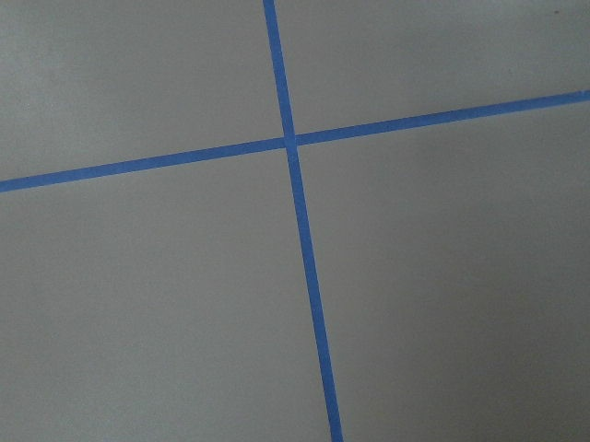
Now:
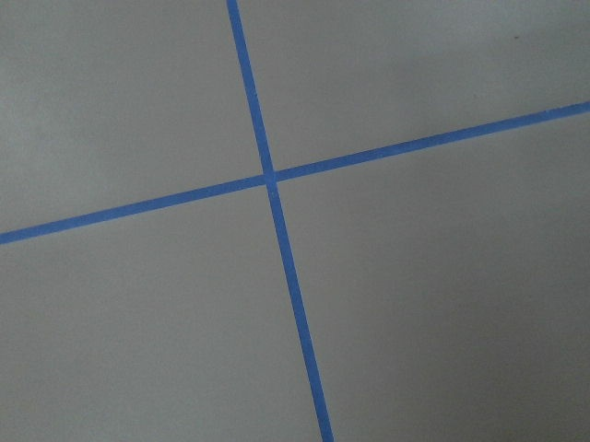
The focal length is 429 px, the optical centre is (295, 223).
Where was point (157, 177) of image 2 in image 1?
[173, 132]
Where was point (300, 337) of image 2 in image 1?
[311, 306]
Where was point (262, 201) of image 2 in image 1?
[281, 164]
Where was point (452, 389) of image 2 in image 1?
[461, 369]
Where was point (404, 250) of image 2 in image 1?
[423, 225]
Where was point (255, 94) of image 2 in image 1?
[280, 52]
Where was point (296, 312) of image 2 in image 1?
[308, 281]
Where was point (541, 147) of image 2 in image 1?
[572, 129]
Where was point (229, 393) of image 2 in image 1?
[235, 358]
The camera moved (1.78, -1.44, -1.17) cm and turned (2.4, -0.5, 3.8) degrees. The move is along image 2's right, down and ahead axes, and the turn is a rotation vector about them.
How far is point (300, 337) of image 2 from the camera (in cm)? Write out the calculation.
Match in image 1: (311, 306)
Lens distortion: small
Corrected for the turn = (311, 306) rotated by (-2.4, 0.5, -3.8) degrees = (321, 323)
Parallax in x = 321 - 300 = 21 px
Pixels from centre = 321 - 295 = 26 px
Depth = (focal length * move right - pixels from centre * move ahead) / parallax = (429 * 1.78 - 26 * (-1.17)) / 21 = (763.62 - (-30.42)) / 21 = 794.04 / 21 = 37.8 cm
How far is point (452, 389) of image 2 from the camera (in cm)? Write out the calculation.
Match in image 1: (461, 369)
Lens distortion: small
Corrected for the turn = (461, 369) rotated by (-2.4, 0.5, -3.8) degrees = (478, 378)
Parallax in x = 478 - 452 = 26 px
Pixels from centre = 478 - 295 = 183 px
Depth = (focal length * move right - pixels from centre * move ahead) / parallax = (429 * 1.78 - 183 * (-1.17)) / 26 = (763.62 - (-214.11)) / 26 = 977.73 / 26 = 37.6 cm
